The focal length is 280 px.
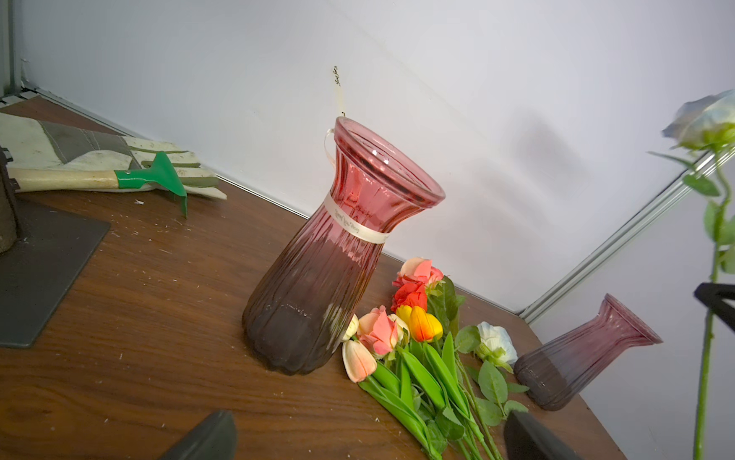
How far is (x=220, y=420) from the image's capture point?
0.077 meters

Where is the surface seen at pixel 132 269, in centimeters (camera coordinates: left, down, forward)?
(22.9, 3.7, 27.2)

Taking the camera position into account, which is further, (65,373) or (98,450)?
(65,373)

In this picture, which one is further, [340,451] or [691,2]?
[691,2]

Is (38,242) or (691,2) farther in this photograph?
(691,2)

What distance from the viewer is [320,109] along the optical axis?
1.630 feet

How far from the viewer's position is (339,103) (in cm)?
49.8

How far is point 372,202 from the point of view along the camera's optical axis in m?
0.206

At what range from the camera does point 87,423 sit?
6.76 inches

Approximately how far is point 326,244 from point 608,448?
0.723 metres

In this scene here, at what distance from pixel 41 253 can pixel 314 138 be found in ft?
1.228

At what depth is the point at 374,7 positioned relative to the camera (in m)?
0.440

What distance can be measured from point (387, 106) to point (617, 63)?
0.431 metres

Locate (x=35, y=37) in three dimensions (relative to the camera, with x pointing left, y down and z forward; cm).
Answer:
(43.8, -23.6, 39.8)

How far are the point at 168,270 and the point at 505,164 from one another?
0.614 meters

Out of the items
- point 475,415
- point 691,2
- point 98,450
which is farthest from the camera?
point 691,2

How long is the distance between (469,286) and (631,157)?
1.489 feet

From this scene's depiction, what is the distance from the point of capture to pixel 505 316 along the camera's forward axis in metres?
0.746

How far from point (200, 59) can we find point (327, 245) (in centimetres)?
38.6

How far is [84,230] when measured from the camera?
0.905ft

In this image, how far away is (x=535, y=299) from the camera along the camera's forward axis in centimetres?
87.8

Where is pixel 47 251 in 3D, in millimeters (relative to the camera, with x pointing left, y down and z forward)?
(275, 17, 241)

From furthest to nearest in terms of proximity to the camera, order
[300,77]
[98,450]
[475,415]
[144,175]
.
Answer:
[300,77] → [475,415] → [144,175] → [98,450]
